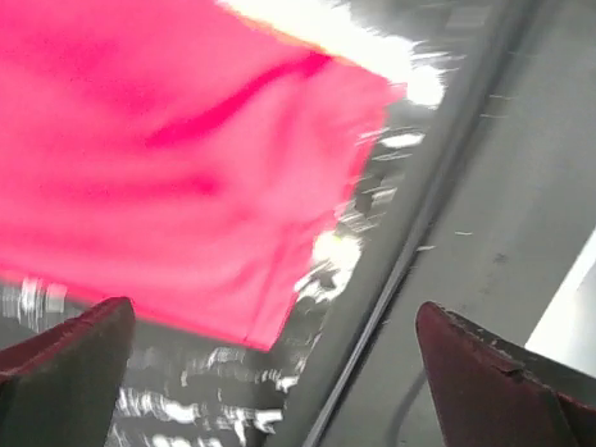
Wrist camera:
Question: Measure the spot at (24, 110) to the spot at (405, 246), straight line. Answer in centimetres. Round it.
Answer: roughly 25 centimetres

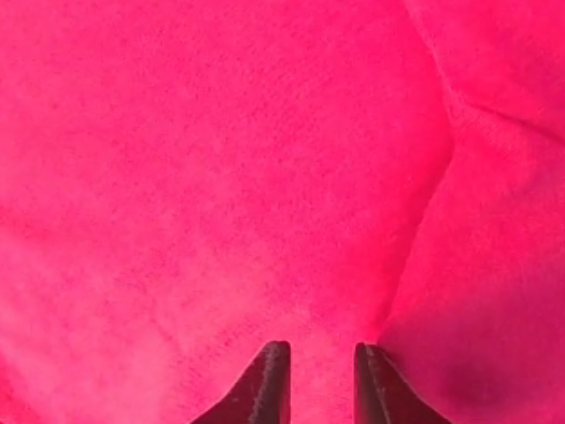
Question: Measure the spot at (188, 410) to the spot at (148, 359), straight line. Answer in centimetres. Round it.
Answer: roughly 2 centimetres

